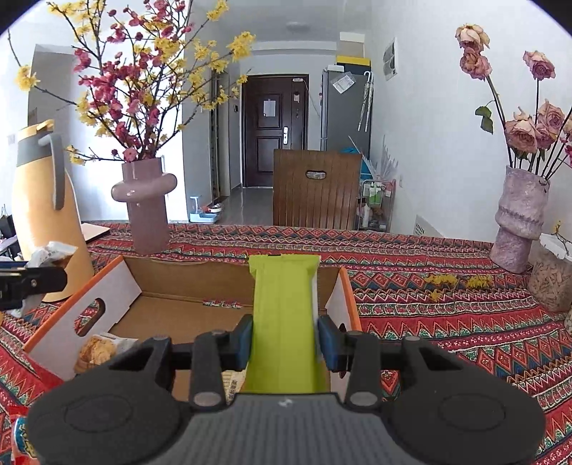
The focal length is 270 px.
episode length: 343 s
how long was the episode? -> The episode was 343 s long.
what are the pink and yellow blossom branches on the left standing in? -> a pinkish vase
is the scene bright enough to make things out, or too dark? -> It's bright enough, the room is well lit and things are easy to make out.
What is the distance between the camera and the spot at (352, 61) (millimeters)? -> 2399 mm
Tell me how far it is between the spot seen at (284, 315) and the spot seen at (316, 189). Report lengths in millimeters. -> 1068 mm
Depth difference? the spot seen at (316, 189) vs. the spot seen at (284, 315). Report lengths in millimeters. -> 1006 mm
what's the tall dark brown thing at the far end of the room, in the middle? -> It's a door.
